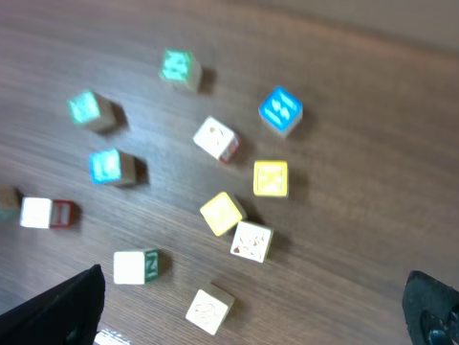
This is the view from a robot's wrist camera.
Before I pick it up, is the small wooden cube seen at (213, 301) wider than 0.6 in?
yes
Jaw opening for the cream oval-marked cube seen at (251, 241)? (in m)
0.032 m
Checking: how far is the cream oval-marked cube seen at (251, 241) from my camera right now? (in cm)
28.0 cm
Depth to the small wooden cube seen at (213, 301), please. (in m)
0.278 m
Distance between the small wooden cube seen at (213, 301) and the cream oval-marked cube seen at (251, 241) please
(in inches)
2.5 in
